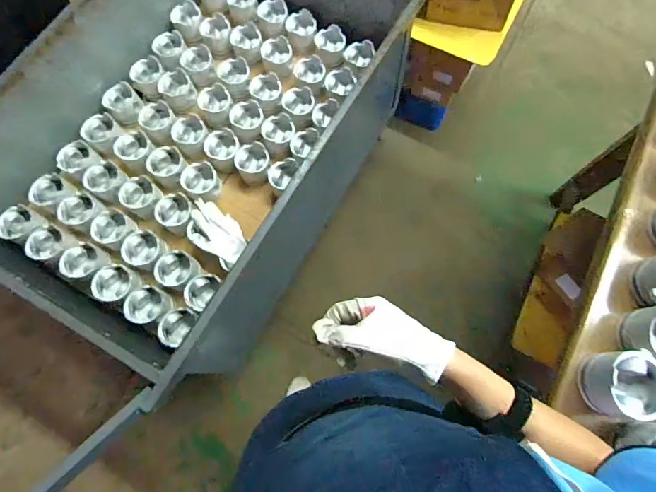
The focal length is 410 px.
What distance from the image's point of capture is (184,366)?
81.3 cm

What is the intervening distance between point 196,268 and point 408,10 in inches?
33.24

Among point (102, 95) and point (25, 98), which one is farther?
point (102, 95)

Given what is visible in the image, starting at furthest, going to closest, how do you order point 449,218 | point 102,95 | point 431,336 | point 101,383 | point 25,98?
point 449,218 → point 101,383 → point 102,95 → point 25,98 → point 431,336

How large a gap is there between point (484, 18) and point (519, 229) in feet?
2.460

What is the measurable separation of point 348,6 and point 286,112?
0.385m

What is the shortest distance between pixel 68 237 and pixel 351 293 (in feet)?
3.676

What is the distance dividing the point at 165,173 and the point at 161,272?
272 millimetres

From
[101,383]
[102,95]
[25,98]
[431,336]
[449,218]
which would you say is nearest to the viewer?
[431,336]

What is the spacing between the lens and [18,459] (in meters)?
1.365

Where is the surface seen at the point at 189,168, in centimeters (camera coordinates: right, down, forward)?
(-37.0, -20.8, 112.2)

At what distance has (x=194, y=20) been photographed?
127.6cm

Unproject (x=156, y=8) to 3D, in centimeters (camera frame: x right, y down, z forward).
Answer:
(-49.4, -69.1, 121.9)

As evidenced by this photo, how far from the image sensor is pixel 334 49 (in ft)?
4.082

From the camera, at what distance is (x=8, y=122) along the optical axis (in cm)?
103.0

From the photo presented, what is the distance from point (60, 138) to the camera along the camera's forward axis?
112.5 cm

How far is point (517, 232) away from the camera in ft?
5.071

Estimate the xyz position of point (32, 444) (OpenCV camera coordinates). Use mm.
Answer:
(-954, 645, 1383)

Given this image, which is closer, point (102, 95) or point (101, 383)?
point (102, 95)

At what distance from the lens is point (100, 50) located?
114.6 cm

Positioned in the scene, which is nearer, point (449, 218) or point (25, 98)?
point (25, 98)

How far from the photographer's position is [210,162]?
1134 millimetres

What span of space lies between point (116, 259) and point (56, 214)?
0.675 ft
